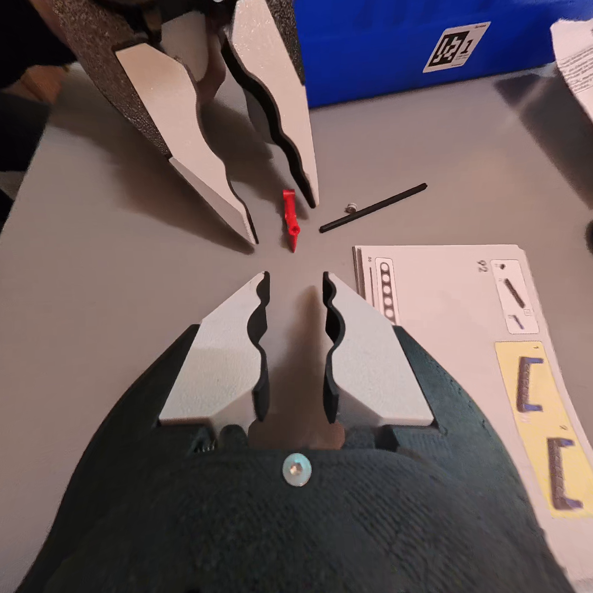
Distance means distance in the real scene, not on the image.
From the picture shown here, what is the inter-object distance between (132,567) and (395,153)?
0.845ft

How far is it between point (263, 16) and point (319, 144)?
9.5 cm

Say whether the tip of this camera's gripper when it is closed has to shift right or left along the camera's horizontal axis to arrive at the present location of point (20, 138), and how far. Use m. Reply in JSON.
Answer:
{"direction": "left", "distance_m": 0.251}

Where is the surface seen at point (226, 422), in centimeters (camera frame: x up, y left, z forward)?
(-3.3, 1.8, 6.5)

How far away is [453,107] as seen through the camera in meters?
0.226

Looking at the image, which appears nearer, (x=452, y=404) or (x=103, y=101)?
(x=452, y=404)

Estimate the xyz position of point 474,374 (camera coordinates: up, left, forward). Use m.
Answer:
(-0.050, -0.114, 0.159)

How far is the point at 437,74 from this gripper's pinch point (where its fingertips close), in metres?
0.230

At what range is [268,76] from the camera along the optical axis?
5.02 inches

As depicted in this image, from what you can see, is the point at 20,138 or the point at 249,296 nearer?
the point at 249,296

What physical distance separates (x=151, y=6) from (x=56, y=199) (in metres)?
0.146

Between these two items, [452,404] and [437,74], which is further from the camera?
[437,74]

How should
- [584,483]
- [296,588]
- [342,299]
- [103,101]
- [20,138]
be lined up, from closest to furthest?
[296,588]
[342,299]
[584,483]
[103,101]
[20,138]

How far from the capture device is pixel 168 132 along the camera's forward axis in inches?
4.74

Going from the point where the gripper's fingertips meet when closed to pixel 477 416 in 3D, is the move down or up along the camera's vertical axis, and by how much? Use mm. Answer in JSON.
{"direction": "down", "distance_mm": 45}

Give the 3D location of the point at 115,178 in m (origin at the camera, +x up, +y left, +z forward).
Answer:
(0.089, 0.136, 0.187)

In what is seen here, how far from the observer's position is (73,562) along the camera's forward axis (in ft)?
0.127

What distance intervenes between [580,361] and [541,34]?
0.879 feet

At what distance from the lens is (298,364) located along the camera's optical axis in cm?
15.8

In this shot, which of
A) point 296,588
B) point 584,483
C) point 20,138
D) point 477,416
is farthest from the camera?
point 20,138

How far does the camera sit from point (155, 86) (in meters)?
0.113

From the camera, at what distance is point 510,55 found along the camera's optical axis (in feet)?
0.727

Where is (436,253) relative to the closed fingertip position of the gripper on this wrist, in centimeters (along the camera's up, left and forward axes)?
(1.7, -10.3, 3.0)

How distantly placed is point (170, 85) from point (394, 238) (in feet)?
0.522

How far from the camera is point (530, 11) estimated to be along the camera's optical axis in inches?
7.37

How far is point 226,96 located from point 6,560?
329 mm

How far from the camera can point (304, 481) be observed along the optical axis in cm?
5.0
